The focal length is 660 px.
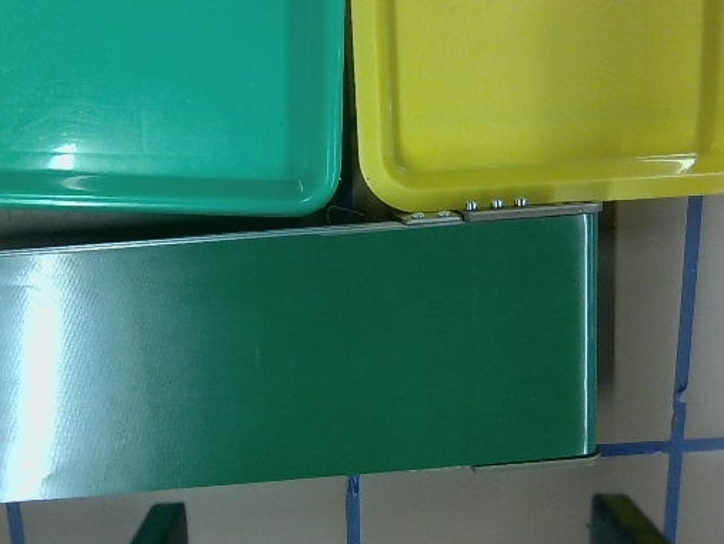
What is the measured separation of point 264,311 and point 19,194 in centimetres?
17.2

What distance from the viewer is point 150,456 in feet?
1.279

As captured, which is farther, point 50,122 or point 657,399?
point 657,399

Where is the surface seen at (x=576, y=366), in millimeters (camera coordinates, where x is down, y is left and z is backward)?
(56, -127, -397)

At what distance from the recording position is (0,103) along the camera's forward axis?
408 mm

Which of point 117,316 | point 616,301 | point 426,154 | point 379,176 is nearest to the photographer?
point 117,316

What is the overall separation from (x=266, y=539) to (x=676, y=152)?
0.392m

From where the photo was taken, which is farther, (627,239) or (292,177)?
(627,239)

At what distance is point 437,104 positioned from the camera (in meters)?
0.427

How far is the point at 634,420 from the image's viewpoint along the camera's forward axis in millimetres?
482

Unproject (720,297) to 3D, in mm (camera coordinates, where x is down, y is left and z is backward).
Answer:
(18, -250, -468)

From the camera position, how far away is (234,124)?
1.375 feet

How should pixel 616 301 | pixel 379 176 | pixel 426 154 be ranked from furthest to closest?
1. pixel 616 301
2. pixel 426 154
3. pixel 379 176

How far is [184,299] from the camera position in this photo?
0.375m

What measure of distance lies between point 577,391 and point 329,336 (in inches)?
6.02

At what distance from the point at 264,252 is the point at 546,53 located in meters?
0.221

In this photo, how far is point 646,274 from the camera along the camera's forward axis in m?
0.460

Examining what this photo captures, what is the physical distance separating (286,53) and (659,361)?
33.3 cm

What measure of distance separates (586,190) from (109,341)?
0.996ft

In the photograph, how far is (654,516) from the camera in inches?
19.66

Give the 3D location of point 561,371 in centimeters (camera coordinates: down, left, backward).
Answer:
(5.9, -11.9, -39.7)

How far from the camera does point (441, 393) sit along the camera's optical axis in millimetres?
394

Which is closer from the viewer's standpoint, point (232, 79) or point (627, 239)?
point (232, 79)
